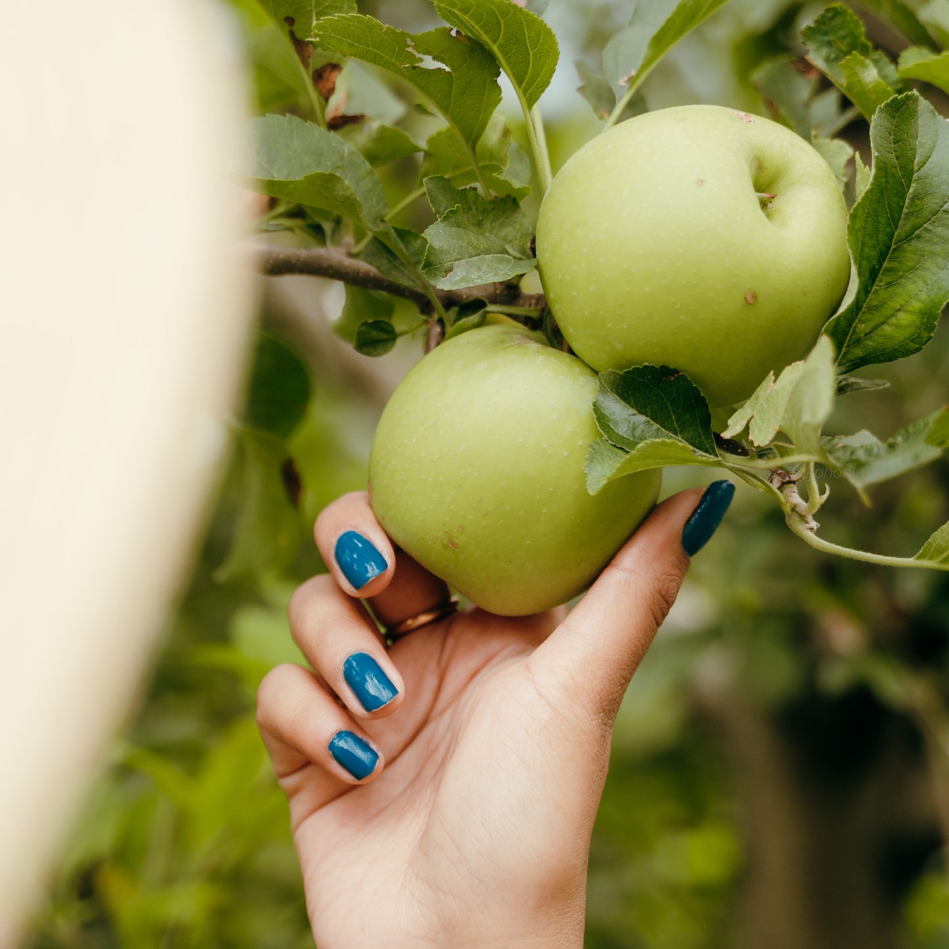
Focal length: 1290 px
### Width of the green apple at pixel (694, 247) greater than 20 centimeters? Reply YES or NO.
NO

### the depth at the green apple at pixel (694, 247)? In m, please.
0.300

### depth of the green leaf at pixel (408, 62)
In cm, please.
32.5

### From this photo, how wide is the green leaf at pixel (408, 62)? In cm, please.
3.2

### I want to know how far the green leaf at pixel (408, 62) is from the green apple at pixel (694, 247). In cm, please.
8.9

